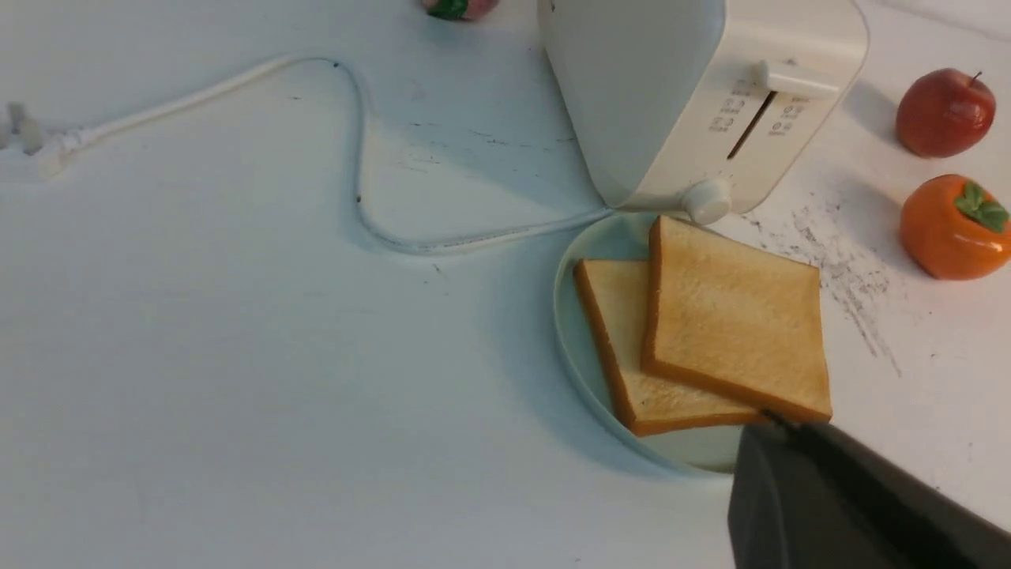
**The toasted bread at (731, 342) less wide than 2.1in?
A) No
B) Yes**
A

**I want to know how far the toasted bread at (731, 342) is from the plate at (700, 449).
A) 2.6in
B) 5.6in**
A

